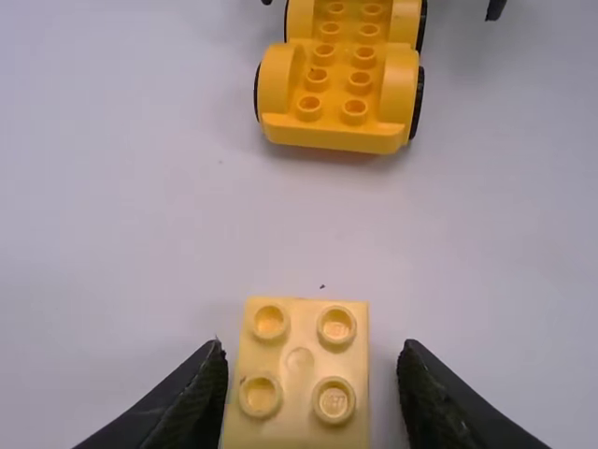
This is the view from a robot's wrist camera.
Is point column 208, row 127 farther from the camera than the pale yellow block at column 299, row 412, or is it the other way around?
Point column 208, row 127
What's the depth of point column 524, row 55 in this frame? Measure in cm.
17.3 cm
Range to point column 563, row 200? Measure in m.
0.129 m
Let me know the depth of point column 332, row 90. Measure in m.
0.135 m
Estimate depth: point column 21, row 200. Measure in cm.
14.3 cm
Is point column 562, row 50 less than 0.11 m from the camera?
No
